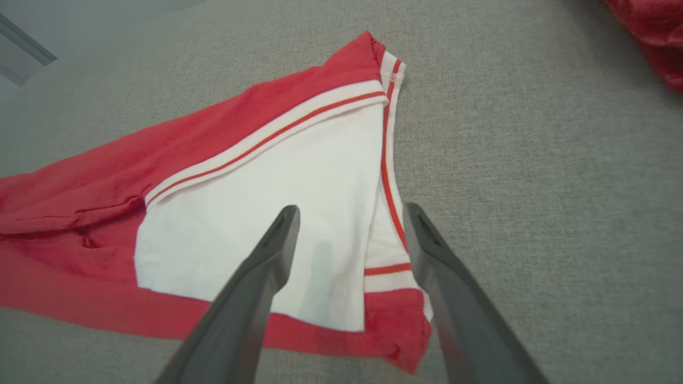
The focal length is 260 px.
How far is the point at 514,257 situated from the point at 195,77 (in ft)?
0.93

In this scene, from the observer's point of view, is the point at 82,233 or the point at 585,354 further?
the point at 82,233

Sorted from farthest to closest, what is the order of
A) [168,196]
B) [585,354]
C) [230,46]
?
[230,46], [168,196], [585,354]

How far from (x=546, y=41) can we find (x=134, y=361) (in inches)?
12.68

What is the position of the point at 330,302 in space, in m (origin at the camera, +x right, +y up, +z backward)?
(-0.005, -0.056, -0.132)

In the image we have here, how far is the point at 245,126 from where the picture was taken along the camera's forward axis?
0.18 meters

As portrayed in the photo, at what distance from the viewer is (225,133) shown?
0.19 m

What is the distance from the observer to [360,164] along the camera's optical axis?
15.2cm

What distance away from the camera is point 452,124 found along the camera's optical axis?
0.15 m

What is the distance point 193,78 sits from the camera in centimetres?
24.1

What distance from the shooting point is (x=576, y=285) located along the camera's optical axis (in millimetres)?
112

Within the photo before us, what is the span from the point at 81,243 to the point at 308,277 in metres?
0.18

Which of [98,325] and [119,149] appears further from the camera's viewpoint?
[119,149]

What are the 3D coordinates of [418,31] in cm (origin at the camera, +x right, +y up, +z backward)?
(5.8, 12.0, -19.3)

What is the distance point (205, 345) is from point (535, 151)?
0.539 ft

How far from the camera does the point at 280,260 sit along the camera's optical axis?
0.274 ft

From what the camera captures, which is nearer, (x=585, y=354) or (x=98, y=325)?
(x=585, y=354)

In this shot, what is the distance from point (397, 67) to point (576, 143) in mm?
108

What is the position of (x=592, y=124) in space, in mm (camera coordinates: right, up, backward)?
(135, 36, -135)

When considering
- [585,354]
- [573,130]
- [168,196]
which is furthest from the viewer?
[168,196]

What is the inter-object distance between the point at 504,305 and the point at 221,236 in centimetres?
15.4

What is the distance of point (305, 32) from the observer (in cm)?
22.7

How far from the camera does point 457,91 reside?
0.530 feet
